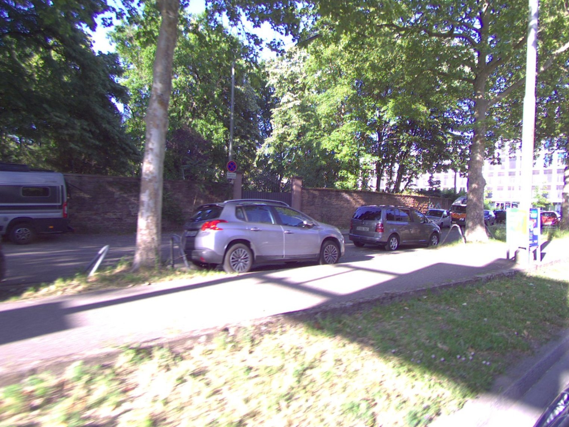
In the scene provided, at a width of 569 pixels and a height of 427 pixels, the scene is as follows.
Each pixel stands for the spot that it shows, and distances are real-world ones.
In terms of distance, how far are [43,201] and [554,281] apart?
15.0 meters

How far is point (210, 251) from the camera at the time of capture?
707 cm

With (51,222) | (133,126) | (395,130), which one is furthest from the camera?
(133,126)

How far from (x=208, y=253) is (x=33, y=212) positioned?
9408 mm

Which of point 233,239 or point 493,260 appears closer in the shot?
point 233,239

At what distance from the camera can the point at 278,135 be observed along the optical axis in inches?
1593

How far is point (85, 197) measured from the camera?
1606 centimetres

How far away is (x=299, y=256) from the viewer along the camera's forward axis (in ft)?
27.1

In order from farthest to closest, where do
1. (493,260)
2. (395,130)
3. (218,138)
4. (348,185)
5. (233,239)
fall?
1. (218,138)
2. (395,130)
3. (348,185)
4. (493,260)
5. (233,239)

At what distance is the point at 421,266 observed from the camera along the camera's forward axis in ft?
25.5

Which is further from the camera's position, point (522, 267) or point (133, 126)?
point (133, 126)

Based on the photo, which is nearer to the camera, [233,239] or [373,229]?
[233,239]

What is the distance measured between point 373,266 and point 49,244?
11.6 m

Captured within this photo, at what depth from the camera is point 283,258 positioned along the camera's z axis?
8050 millimetres

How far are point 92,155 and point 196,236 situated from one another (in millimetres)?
14986

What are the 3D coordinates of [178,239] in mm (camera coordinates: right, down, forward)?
(-2090, 487, 7268)

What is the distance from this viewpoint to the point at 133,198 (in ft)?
56.6

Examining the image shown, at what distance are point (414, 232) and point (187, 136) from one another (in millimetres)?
22311

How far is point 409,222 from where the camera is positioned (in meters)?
14.0

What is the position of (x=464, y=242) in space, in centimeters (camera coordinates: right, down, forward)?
(643, 100, 1345)

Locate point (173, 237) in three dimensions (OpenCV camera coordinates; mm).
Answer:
(-2227, 455, 7350)

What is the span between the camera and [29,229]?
12.8m

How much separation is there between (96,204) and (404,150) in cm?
2654
